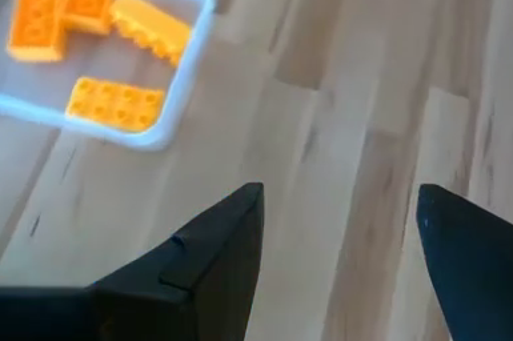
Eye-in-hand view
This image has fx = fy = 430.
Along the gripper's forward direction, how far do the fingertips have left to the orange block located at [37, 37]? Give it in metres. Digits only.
0.219

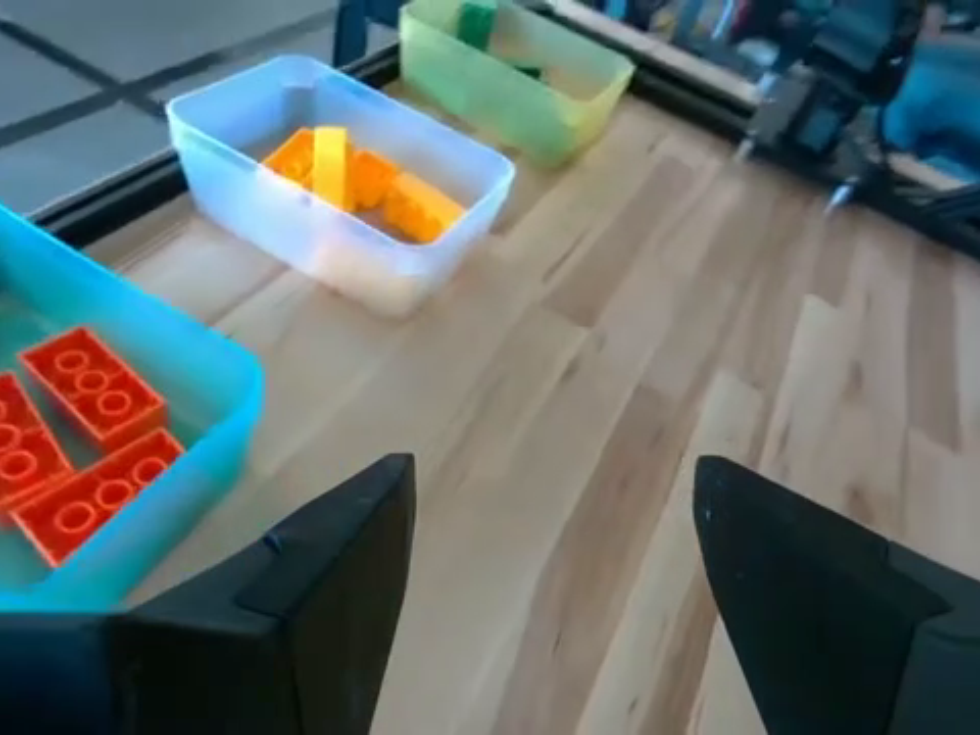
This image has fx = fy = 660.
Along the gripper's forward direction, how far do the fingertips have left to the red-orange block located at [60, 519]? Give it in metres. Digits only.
0.122

